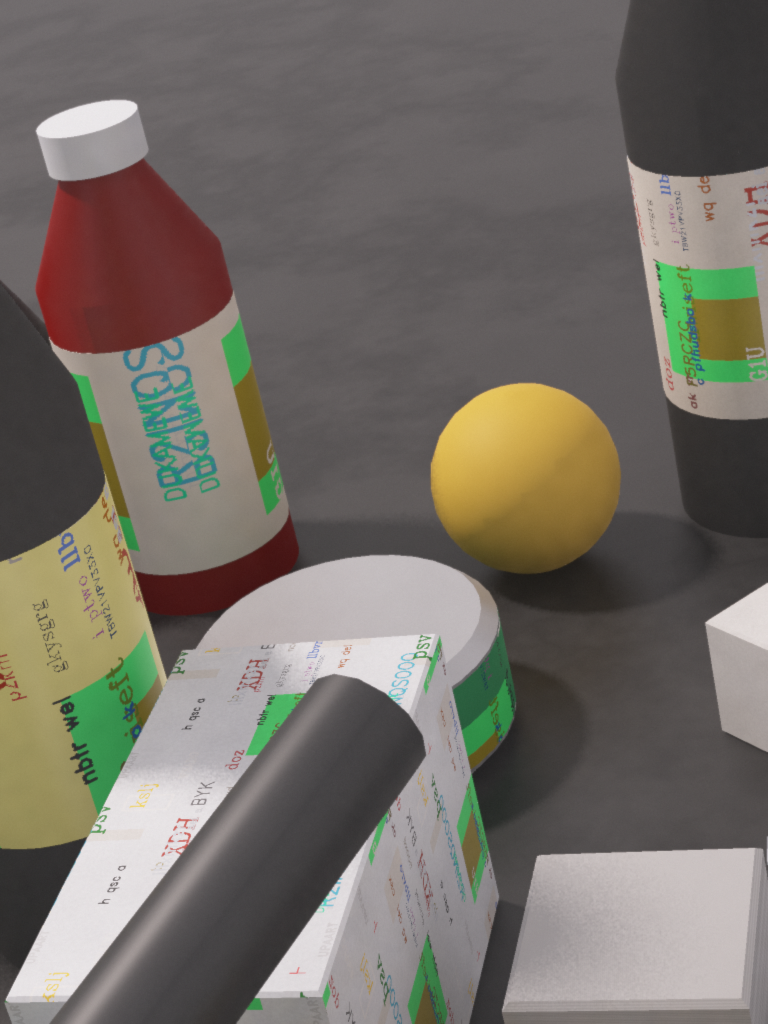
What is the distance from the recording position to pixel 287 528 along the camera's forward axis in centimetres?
67.8

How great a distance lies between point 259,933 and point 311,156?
0.77 meters

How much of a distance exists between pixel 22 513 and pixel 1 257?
1.835 ft

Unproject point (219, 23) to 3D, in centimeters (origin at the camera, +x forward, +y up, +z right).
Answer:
(130.2, 29.7, -10.0)

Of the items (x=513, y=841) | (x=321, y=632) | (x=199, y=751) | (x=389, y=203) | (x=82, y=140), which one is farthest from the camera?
(x=389, y=203)

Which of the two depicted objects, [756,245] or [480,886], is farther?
[756,245]

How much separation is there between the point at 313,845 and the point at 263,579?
351 mm

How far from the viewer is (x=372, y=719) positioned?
33.4 centimetres

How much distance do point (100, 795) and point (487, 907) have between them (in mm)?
94

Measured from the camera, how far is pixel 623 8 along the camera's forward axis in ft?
3.78

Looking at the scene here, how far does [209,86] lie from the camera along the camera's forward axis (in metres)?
1.19

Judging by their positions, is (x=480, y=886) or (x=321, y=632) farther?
(x=321, y=632)

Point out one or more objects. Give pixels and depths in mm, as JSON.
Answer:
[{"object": "ball", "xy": [525, 478], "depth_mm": 612}]

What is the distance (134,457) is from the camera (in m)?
0.64

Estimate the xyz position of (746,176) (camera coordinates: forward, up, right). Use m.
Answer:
(0.583, 0.091, 0.099)

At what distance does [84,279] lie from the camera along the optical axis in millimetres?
620

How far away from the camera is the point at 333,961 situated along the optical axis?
1.272 feet

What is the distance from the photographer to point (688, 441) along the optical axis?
0.64 meters
